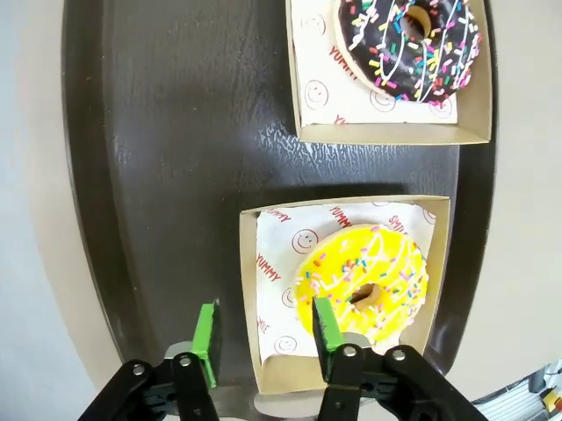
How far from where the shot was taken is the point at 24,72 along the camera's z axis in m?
0.164

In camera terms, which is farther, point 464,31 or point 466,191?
point 466,191

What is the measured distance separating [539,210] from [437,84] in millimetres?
194

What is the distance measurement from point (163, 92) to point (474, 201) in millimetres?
232

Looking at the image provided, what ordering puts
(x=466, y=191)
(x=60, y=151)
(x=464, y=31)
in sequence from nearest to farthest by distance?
(x=464, y=31) → (x=60, y=151) → (x=466, y=191)

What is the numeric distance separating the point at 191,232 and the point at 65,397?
272mm

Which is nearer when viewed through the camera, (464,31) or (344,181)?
(464,31)

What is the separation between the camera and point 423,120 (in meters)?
0.193

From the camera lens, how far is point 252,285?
0.208m

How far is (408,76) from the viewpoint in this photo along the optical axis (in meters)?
0.152

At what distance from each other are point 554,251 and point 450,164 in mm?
194

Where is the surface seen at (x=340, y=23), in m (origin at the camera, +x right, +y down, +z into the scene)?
(0.033, -0.105, 0.150)

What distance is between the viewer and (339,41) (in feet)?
0.518

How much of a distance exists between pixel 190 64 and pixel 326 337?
0.172 m

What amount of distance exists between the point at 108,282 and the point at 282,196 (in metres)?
0.139

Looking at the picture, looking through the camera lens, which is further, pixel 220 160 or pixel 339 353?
pixel 220 160

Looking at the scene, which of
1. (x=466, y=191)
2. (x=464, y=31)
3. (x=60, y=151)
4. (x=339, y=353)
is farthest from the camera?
(x=466, y=191)

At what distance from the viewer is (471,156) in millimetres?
202

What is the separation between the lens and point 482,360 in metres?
0.286

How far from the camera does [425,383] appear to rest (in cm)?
8.1

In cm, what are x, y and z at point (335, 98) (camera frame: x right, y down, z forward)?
(3.4, -7.2, 18.5)

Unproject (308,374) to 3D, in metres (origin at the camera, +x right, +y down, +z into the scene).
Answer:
(0.022, 0.126, 0.228)

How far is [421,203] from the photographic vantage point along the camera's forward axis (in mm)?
197
